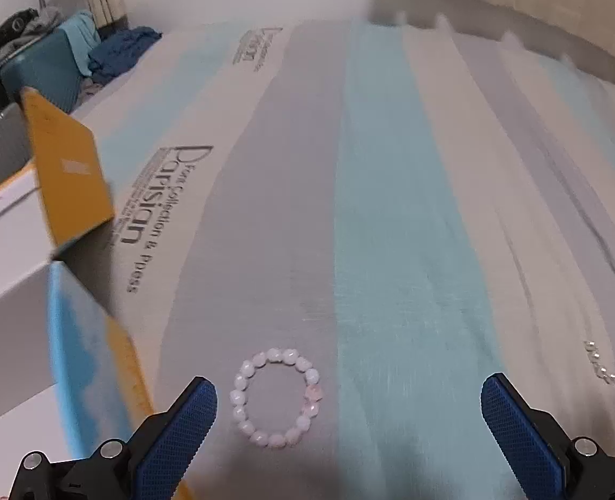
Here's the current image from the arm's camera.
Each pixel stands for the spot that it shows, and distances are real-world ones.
* **straight-line distance pixel (x=122, y=305) to pixel (x=394, y=200):** 0.301 m
* **closer one (pixel (x=129, y=434), pixel (x=440, y=370)):** Pixel (x=129, y=434)
* **sensor-to-pixel (x=394, y=200) distance:** 0.353 m
* **depth order pixel (x=122, y=305) vs pixel (x=413, y=118) - farther:** Pixel (x=413, y=118)
